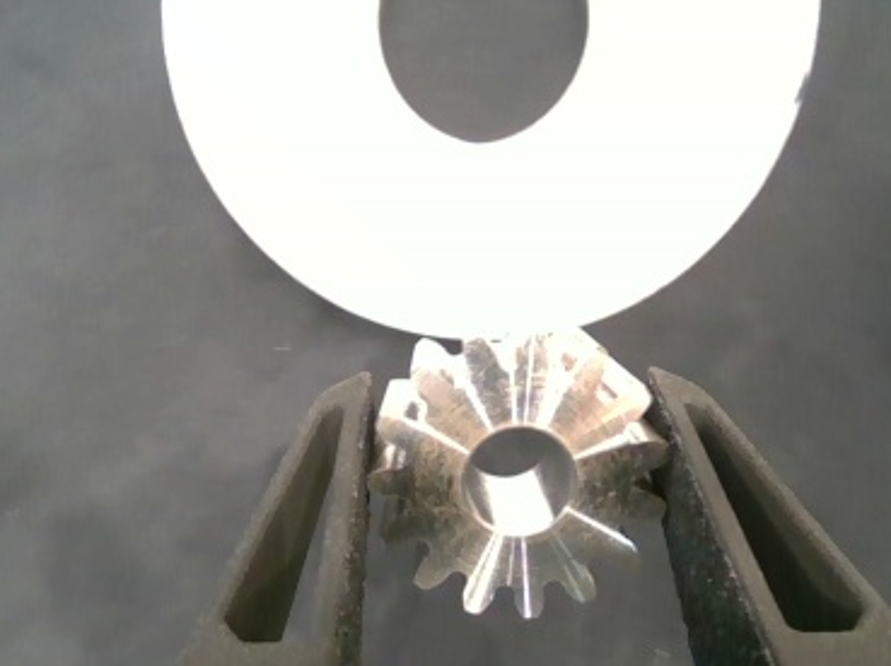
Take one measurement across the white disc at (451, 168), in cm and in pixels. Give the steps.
Actual size ≈ 12.5 cm
Endpoints: (204, 168), (769, 168)
Size in the image = 769 - 204 = 565 px
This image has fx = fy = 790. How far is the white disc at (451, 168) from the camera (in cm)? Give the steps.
Distance from the camera = focal length · actual size / size in the image = 790 · 12.5 / 565 = 17.5 cm
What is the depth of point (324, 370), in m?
0.193
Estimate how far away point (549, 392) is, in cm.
10.6
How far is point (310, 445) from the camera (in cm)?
10.1
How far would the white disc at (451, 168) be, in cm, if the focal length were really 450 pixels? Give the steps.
Distance from the camera = focal length · actual size / size in the image = 450 · 12.5 / 565 = 10.0 cm
